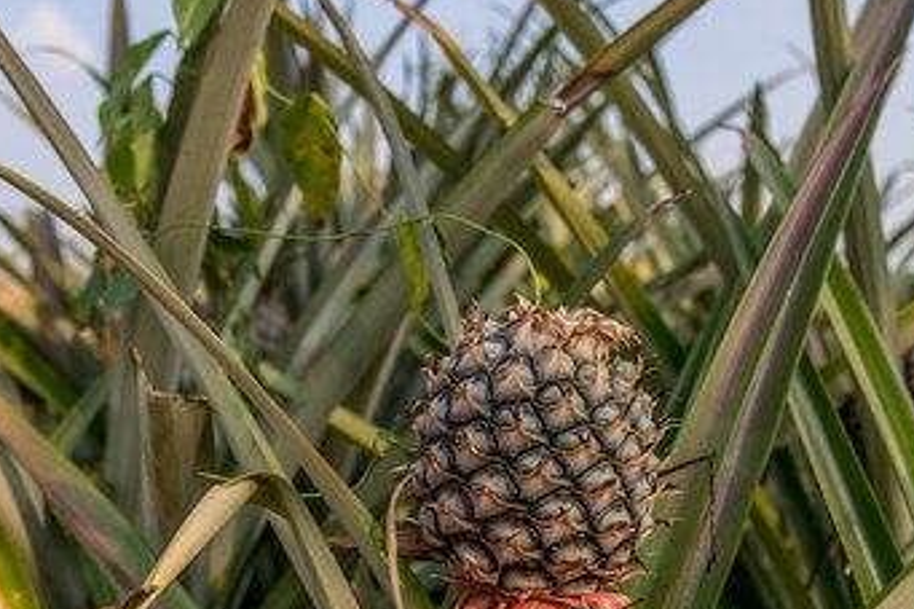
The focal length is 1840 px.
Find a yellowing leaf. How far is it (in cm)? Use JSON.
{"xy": [312, 151], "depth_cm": 100.4}
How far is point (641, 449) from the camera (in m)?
0.760
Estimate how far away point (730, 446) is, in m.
0.882
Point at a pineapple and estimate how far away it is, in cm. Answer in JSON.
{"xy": [537, 468], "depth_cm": 73.6}
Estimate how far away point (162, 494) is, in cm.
96.6
